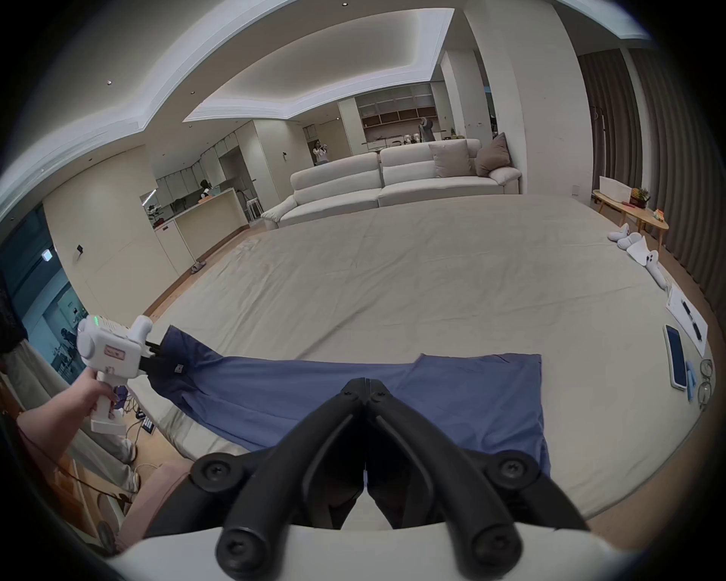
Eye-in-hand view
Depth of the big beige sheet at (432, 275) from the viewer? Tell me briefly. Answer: Roughly 46.8 cm from the viewpoint.
